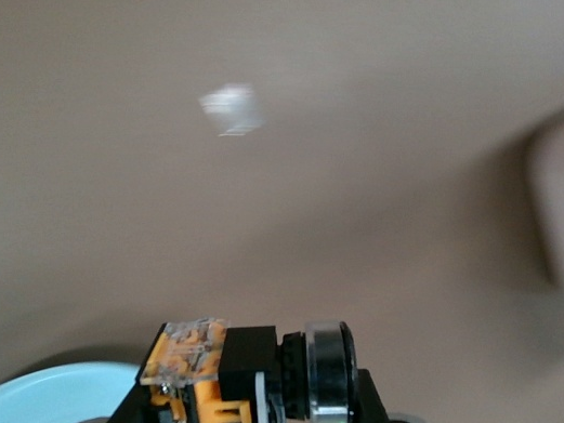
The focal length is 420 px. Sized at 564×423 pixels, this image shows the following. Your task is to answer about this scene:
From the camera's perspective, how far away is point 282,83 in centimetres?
30.8

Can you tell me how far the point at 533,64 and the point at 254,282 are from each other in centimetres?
33.0

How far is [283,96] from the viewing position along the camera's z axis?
309 mm

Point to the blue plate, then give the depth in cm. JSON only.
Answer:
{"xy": [20, 408], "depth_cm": 25.6}

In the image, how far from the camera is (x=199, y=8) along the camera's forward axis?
0.933 ft

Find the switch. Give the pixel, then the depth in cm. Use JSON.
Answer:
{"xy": [243, 384], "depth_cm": 12.1}

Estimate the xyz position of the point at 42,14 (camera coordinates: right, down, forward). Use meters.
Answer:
(-0.142, -0.117, 0.253)

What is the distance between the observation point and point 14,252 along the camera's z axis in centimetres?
25.4

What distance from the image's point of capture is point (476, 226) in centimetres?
38.3

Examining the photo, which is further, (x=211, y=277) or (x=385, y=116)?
(x=385, y=116)

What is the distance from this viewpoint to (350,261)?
337 mm

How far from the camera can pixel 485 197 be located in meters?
0.384

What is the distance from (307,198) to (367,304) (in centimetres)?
10.4

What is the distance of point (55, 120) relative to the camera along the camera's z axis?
10.15 inches

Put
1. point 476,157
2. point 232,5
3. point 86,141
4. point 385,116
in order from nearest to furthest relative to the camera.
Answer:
point 86,141 < point 232,5 < point 385,116 < point 476,157

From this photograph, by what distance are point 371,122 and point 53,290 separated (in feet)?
0.847

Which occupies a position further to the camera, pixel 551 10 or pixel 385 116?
pixel 551 10

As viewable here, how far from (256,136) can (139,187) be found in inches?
3.48

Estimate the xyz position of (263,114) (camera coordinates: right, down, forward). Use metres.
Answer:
(-0.013, -0.070, 0.304)
